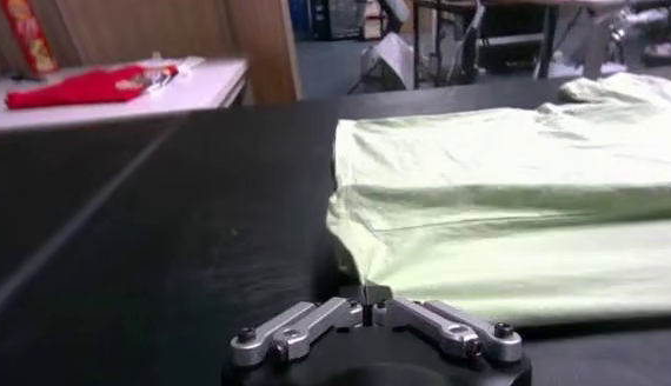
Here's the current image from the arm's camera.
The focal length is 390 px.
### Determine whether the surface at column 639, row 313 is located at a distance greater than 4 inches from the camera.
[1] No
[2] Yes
2

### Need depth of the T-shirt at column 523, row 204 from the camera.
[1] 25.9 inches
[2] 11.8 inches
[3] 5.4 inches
2

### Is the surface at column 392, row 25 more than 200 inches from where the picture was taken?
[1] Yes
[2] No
2

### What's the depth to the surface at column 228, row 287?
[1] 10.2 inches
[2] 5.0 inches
1

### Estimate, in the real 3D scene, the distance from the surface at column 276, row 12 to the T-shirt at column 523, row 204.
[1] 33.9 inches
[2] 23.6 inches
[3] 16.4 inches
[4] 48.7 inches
1

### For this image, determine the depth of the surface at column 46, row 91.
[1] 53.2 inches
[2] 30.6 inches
2

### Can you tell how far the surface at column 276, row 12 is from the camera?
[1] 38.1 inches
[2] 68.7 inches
1

